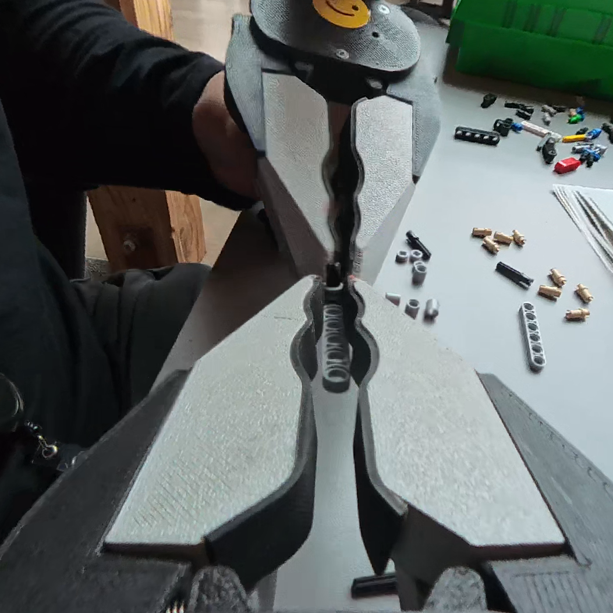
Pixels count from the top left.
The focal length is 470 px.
In three-dimensional space, how far apart are the spot at column 351, row 419 and the spot at column 44, row 421, in centimeters? Tell me briefly.
I'd say 14.6 centimetres.
Distance of the spot at column 572, row 136 from the lens, in centimeters? Tell me briefly.
Roughly 42.4 centimetres from the viewpoint.
Compute the depth of the spot at column 351, row 419 in camera coordinates. Answer in centimeters. Tell me briefly.
That's 20.5 centimetres.
Find the distance between the spot at column 24, row 472 and the spot at column 29, row 457. Answer in centimeters. Tell me briefly.
Estimated: 0.7 centimetres.
